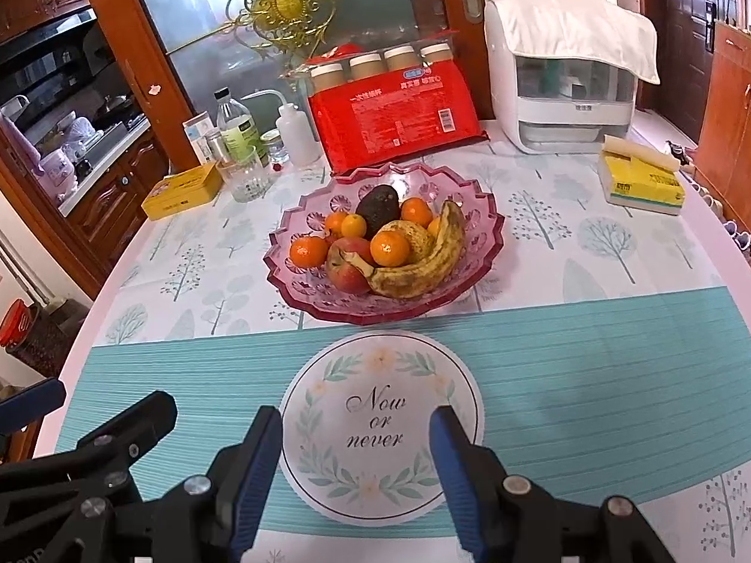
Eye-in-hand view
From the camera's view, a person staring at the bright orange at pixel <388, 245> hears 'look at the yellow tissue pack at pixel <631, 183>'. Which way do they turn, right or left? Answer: Right
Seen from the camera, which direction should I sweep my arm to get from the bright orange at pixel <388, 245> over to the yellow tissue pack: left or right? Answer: Right
